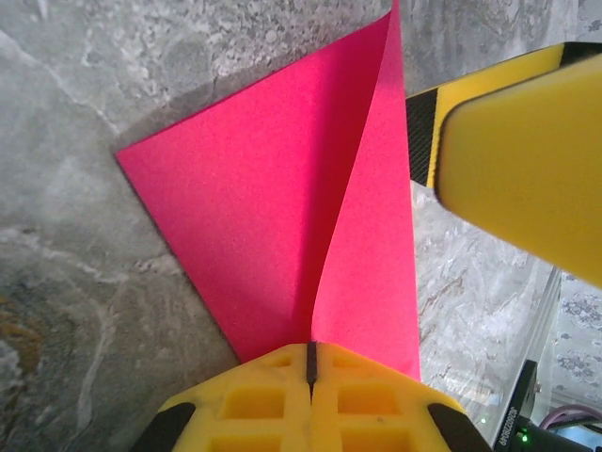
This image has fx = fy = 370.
Tell me which of pixel (219, 128) and pixel (543, 416) sits nearer to the lens. Use a full sentence.
Measured from the camera, the closer of pixel (219, 128) and pixel (543, 416) is pixel (219, 128).
Tell me which of pixel (561, 139) and the paper plane at (273, 226) sits nearer to the lens. Use a full sentence.
Measured from the camera, the closer of pixel (561, 139) and the paper plane at (273, 226) is pixel (561, 139).
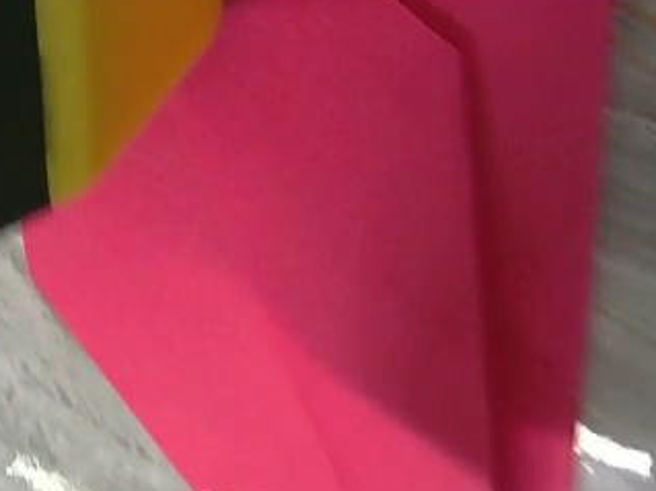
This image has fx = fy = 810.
Tell me which of pixel (636, 13) and pixel (360, 352) sits nearer to the lens. Use a full sentence.
Measured from the camera, the closer of pixel (636, 13) and pixel (360, 352) is pixel (636, 13).
